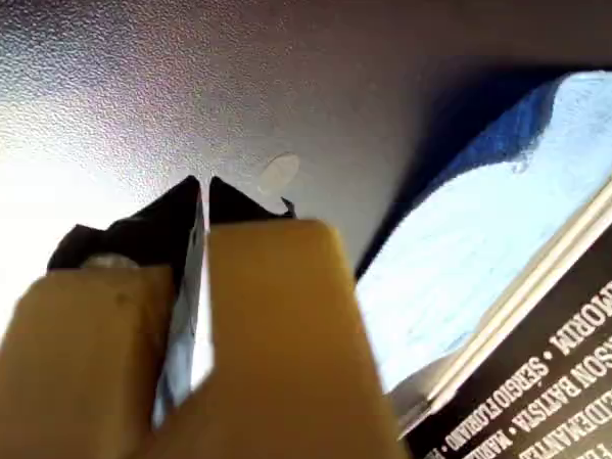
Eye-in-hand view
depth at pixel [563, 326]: 69.2 centimetres
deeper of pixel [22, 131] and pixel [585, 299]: Pixel [585, 299]
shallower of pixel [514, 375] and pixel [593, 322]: Pixel [593, 322]
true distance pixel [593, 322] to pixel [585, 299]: 3.2 centimetres
